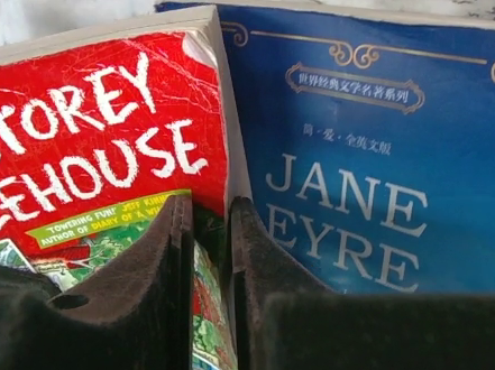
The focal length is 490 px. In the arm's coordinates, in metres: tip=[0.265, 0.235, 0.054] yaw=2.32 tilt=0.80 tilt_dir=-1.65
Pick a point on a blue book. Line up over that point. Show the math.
Blue book: pixel (476, 155)
Going straight down, the gripper lands at: (215, 205)
Error right in the picture: about 0.068 m
Error up in the picture: about 0.027 m
Picture right, in the arm's axes = (cos(yaw), sin(yaw)) = (cos(2.32), sin(2.32)) = (-0.681, 0.732)
Picture up, in the arm's axes = (-sin(yaw), cos(yaw)) = (-0.732, -0.681)
Move = error right * picture right + error up * picture up = 0.068 * (-0.681, 0.732) + 0.027 * (-0.732, -0.681) = (-0.066, 0.031) m
Target = tip + move = (0.265, 0.235) + (-0.066, 0.031) = (0.199, 0.266) m
Distance to move = sqrt((-0.066)^2 + 0.031^2) = 0.073 m
Lined up before moving (within 0.02 m)? 0.073 >= 0.02, so no
